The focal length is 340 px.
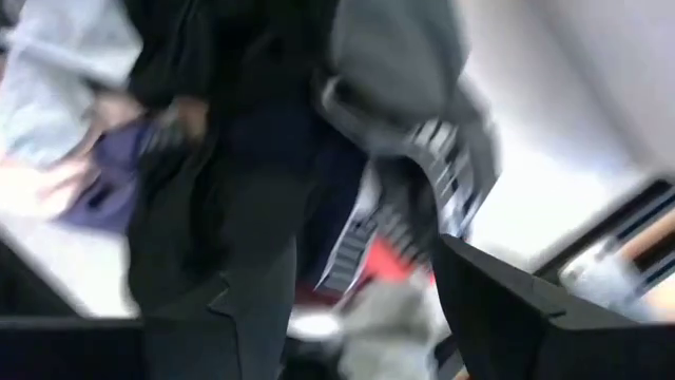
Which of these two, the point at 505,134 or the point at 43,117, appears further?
the point at 505,134

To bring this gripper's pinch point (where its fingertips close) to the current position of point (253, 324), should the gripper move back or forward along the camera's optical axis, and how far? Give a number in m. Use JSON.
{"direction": "back", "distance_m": 0.046}

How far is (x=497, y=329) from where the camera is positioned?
0.239 ft

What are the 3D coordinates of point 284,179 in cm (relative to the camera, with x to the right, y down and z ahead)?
(-3.3, -0.5, 21.8)

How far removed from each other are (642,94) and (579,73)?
0.052 metres

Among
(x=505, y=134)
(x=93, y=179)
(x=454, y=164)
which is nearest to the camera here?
(x=454, y=164)

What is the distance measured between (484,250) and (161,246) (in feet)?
0.959

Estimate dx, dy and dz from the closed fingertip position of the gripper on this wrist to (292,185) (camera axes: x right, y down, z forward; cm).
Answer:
(-3.8, -2.0, 10.8)

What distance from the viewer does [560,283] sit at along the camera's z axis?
31.2 centimetres

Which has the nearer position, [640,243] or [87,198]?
[87,198]

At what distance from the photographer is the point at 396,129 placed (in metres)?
0.214

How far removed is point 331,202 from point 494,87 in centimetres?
20.8

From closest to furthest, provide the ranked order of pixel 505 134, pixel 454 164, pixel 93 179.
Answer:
pixel 454 164 → pixel 93 179 → pixel 505 134

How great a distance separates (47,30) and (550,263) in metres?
0.447

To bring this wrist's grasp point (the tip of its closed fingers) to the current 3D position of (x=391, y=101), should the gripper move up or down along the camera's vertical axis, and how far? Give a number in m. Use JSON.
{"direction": "up", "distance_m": 0.072}

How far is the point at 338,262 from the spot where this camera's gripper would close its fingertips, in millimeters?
116

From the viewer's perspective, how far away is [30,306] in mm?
335

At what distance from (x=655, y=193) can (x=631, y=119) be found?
74mm

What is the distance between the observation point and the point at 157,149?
24.7cm

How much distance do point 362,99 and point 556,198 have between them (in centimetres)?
24.2

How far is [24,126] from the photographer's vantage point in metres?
0.224

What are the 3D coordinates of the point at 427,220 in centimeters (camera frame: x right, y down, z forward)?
(5.8, 2.1, 21.8)

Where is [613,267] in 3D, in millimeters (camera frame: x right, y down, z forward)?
(268, 77, 327)

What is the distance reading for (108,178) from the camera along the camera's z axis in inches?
10.35

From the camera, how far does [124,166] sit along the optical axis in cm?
26.0

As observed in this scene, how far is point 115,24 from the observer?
0.216 meters

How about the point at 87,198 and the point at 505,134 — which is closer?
the point at 87,198
